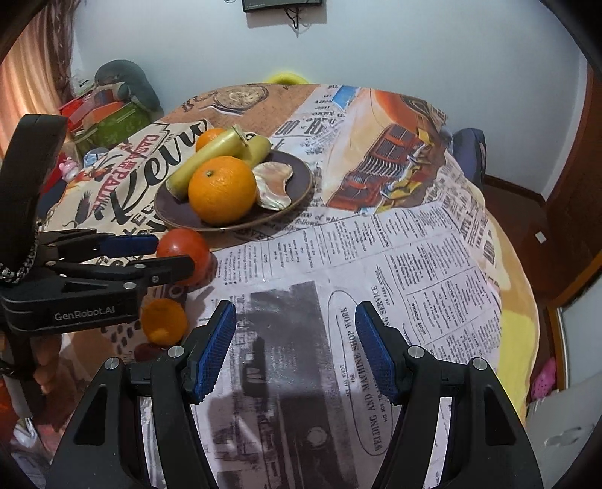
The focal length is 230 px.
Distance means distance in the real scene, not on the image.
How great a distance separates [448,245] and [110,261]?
37.1 centimetres

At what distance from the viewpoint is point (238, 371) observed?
146mm

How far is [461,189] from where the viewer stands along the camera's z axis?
0.837ft

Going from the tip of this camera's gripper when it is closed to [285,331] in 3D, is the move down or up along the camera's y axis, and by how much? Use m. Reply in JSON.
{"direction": "down", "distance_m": 0.024}

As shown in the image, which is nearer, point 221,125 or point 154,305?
point 154,305

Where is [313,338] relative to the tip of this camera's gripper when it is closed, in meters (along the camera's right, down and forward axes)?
(0.013, 0.029, 0.032)

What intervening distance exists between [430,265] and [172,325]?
0.220 m

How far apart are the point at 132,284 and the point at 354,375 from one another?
147 millimetres

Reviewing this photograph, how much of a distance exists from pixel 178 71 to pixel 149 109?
12.96 inches

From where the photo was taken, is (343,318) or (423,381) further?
(343,318)

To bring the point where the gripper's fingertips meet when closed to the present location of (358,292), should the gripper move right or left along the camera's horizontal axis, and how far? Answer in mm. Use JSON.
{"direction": "right", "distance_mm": 50}

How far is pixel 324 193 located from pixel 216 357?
21.4cm

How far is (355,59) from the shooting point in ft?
2.851

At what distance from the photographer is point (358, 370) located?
14.1 centimetres

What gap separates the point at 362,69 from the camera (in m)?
0.904

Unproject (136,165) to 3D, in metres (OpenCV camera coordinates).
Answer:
(-0.294, -0.157, 0.342)

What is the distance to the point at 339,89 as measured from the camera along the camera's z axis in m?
0.449

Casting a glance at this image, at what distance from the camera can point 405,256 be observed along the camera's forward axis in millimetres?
195

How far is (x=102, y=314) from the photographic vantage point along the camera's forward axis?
8.0cm

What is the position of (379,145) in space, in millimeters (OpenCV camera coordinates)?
(132, -159, 315)

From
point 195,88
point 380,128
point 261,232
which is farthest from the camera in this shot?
point 195,88

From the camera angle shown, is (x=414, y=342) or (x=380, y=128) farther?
(x=380, y=128)

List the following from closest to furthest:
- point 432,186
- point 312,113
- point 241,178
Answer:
point 241,178 → point 432,186 → point 312,113

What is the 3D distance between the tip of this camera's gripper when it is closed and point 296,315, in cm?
4.6

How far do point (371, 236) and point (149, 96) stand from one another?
1.627 meters

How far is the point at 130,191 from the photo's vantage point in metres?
0.290

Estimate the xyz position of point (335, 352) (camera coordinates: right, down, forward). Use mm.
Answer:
(30, 74, 152)
